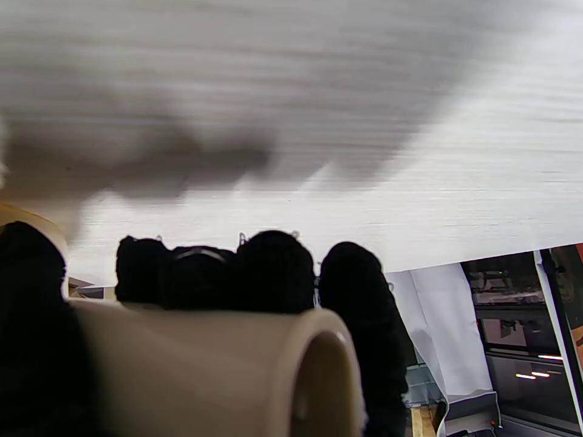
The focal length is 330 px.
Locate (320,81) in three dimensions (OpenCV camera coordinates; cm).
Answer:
(0.5, -2.7, 6.7)

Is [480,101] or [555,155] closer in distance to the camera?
[480,101]

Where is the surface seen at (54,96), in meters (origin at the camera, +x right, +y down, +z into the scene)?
(-0.046, -0.024, 0.059)

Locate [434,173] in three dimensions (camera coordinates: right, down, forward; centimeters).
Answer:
(4.9, -1.6, 12.6)

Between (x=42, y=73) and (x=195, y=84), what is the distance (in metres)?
0.027

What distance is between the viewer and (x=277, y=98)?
71 mm

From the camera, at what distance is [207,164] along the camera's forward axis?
0.098 metres

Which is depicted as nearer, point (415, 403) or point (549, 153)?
point (549, 153)

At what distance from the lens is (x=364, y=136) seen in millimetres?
92

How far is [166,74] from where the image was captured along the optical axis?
2.31 inches

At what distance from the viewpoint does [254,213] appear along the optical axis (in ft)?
0.508

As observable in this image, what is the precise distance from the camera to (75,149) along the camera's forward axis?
79mm

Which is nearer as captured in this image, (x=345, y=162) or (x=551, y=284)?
(x=345, y=162)

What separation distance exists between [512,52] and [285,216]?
0.111 metres

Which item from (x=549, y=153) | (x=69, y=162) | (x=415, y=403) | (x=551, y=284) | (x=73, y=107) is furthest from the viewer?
(x=551, y=284)

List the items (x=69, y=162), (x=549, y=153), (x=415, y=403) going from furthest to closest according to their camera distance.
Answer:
1. (x=415, y=403)
2. (x=549, y=153)
3. (x=69, y=162)

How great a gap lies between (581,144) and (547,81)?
0.167ft

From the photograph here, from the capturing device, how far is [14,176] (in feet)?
0.293

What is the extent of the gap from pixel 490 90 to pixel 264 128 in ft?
0.163

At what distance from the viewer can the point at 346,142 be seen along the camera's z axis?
0.095m

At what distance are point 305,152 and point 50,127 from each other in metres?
0.065

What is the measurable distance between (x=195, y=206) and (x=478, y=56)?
10.4 cm

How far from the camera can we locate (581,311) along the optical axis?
3.468 ft
